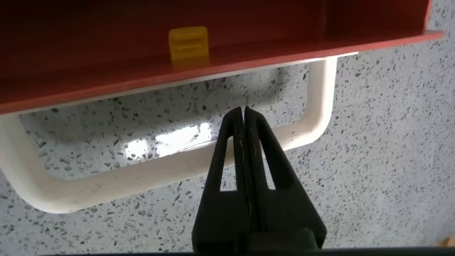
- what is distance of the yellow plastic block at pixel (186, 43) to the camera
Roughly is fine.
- Roughly 96 millimetres.
